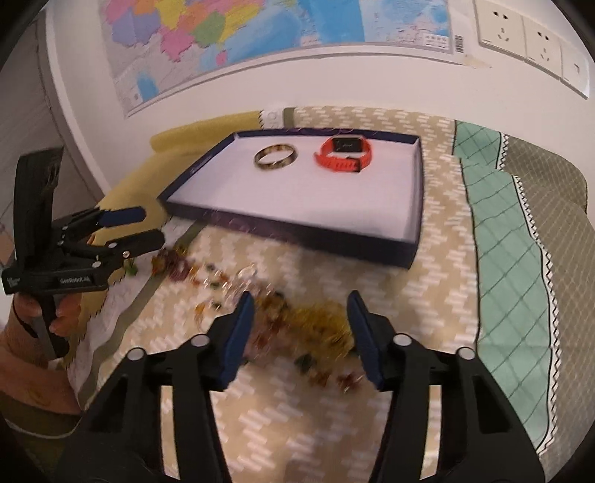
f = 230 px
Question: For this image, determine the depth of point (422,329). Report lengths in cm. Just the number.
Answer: 12.7

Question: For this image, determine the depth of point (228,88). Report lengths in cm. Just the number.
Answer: 38.2

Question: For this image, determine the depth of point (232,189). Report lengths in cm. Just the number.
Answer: 27.8

